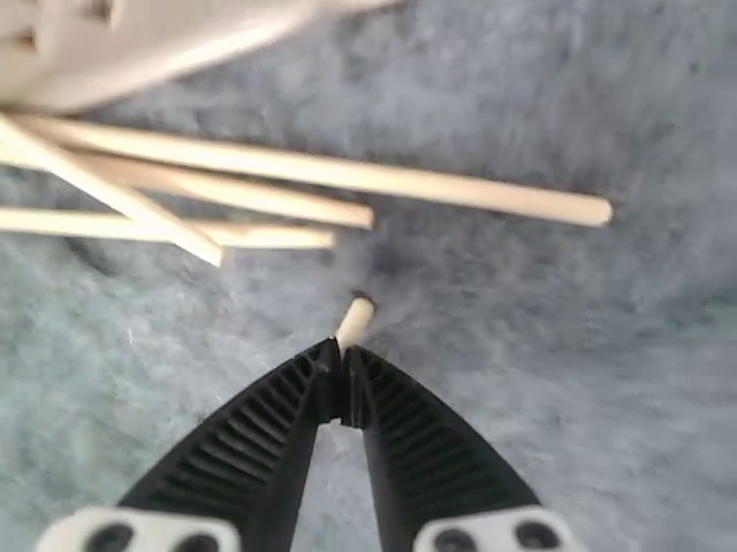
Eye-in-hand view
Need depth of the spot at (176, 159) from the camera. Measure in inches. 4.8 in.
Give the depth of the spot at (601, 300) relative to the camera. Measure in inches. 4.5 in.
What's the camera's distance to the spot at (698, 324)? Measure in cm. 11.2 cm.
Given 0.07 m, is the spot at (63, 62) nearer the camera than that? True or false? False.
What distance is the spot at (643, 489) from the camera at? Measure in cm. 12.2 cm.
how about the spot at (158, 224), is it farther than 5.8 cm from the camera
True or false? True.
